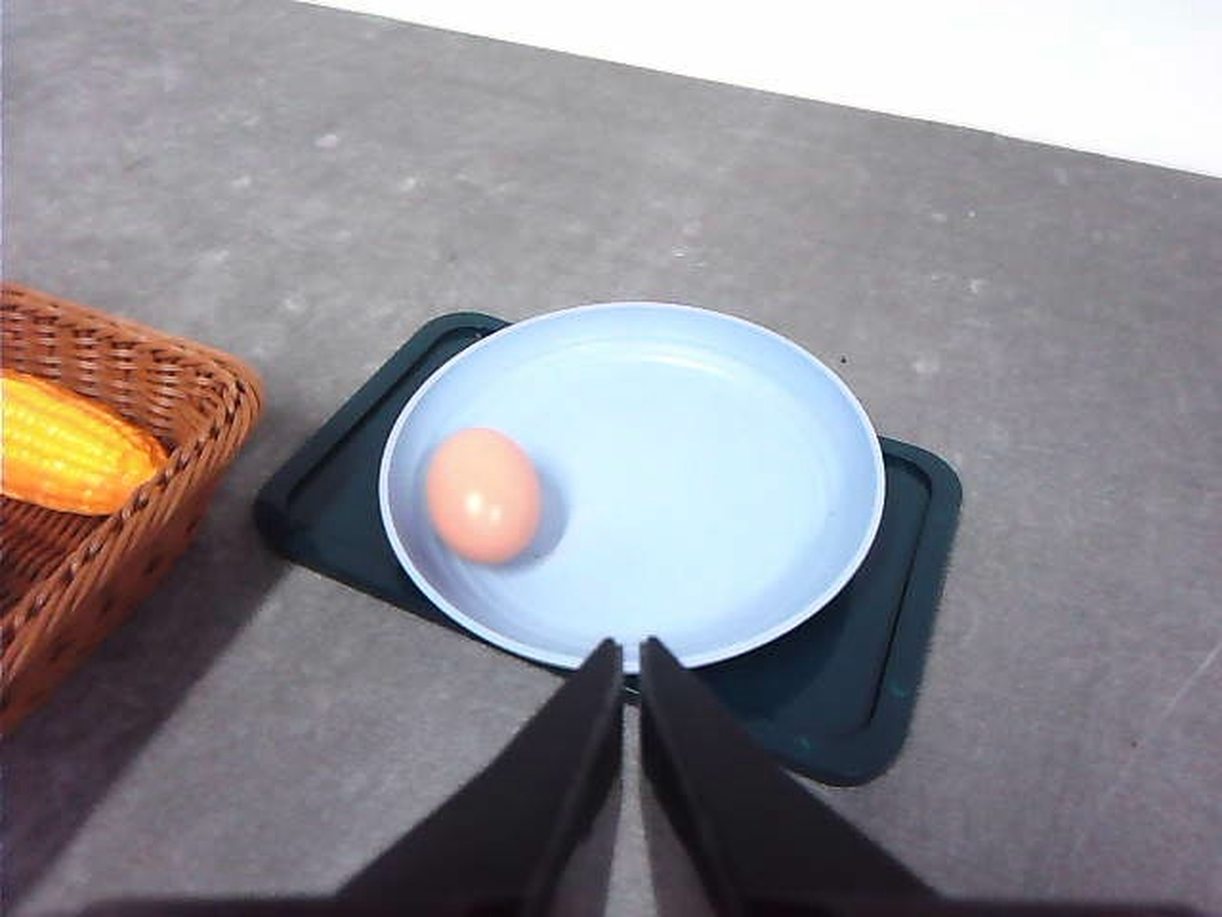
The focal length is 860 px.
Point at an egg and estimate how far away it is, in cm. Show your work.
Position in the image: (482, 493)
Edges: (484, 428), (484, 562)
Span in the image = 562 - 428 = 134 px
True span ≈ 5.2 cm
Depth = focal length · true span / span in the image = 860 · 5.2 / 134 = 33.4 cm
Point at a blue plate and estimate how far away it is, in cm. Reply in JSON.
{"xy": [764, 476], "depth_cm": 36.8}
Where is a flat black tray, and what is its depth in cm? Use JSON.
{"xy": [879, 648], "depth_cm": 32.2}
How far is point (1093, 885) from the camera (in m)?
0.270
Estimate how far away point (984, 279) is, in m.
0.497
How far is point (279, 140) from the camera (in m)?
0.584
